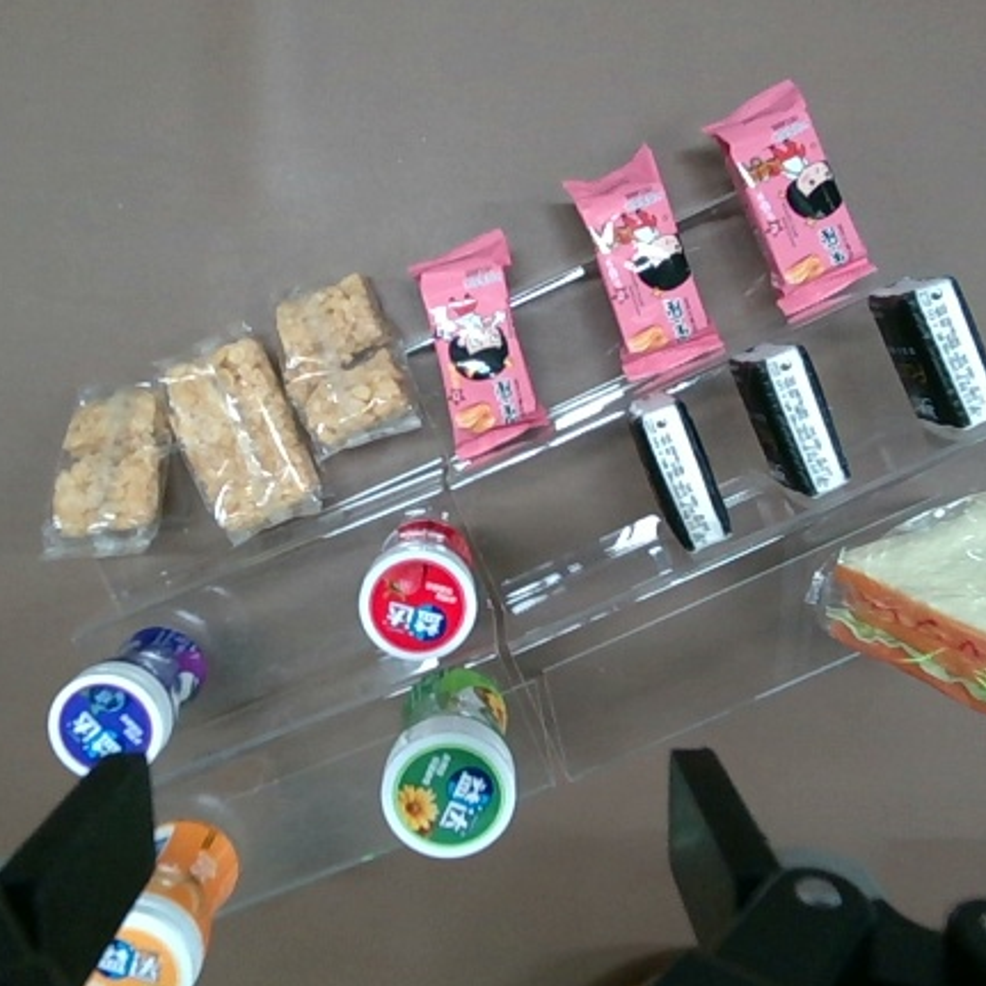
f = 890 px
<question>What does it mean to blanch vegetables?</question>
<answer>Boil briefly, then cool in ice water</answer>
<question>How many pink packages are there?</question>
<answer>Three</answer>
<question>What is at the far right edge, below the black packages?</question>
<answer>A wrapped sandwich</answer>
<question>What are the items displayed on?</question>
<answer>They are on a clear plastic tiered stand over a plain brownish-grey surface.</answer>
<question>What's the distance from the claw tips to the gum at (449, 785) (meters)? No need to be exact.</question>
<answer>Distance is 0.22 metres.</answer>
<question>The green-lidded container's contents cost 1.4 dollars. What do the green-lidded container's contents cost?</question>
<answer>They cost 1.4 dollars.</answer>
